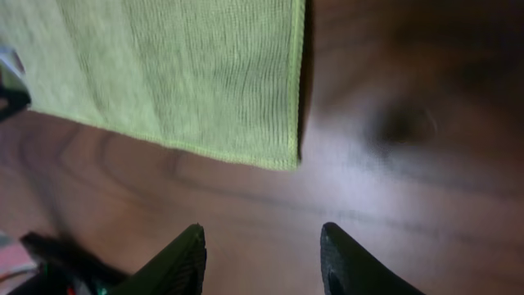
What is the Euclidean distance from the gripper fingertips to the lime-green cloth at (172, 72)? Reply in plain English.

Roughly 0.104 m.

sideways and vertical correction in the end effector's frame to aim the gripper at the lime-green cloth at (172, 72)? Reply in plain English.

It's 0.049 m to the left and 0.047 m up.

